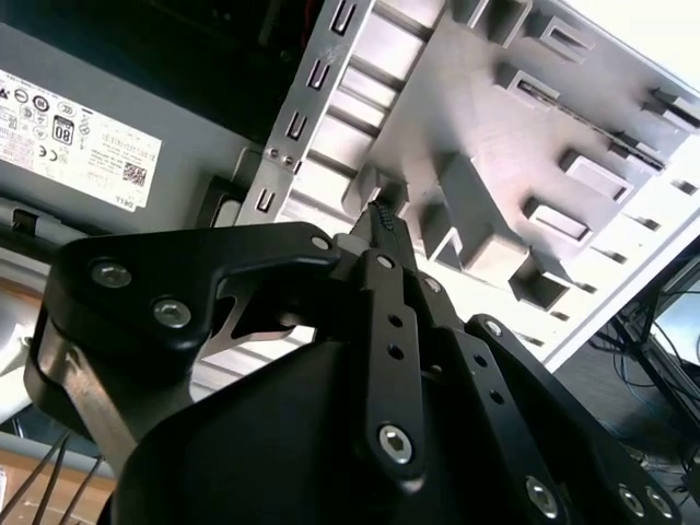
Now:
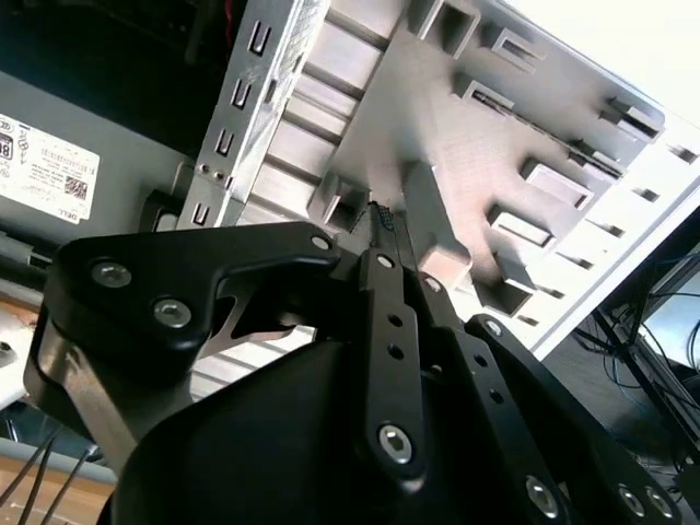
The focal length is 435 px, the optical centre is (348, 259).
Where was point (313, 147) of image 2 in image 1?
[351, 139]
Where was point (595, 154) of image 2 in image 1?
[639, 145]
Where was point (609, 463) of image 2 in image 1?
on the gripper
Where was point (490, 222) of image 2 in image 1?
[527, 215]
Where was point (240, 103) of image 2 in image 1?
[316, 84]
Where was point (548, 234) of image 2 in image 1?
[585, 227]
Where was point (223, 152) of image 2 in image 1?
[294, 136]
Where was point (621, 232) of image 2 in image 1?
[657, 226]
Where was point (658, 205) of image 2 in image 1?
[696, 198]
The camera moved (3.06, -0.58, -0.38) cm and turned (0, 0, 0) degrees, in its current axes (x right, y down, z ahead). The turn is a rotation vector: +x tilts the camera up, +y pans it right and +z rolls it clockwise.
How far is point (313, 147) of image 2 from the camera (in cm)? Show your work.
Same point in image 1: (351, 139)
Lens distortion: small
With the camera's turn undone = (351, 139) rotated by (0, 0, 0) degrees = (351, 139)
Parallax in x = 351 - 313 = 38 px
Pixels from centre = 351 - 348 = 3 px
Depth = (focal length × move right - pixels from centre × move ahead) / parallax = (435 × 3.06 - 3 × (-0.38)) / 38 = (1331.1 - (-1.14)) / 38 = 1332.24 / 38 = 35.1 cm
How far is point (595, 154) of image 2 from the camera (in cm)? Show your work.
Same point in image 1: (639, 145)
Lens distortion: small
With the camera's turn undone = (639, 145) rotated by (0, 0, 0) degrees = (639, 145)
Parallax in x = 639 - 595 = 44 px
Pixels from centre = 639 - 348 = 291 px
Depth = (focal length × move right - pixels from centre × move ahead) / parallax = (435 × 3.06 - 291 × (-0.38)) / 44 = (1331.1 - (-110.58)) / 44 = 1441.68 / 44 = 32.8 cm
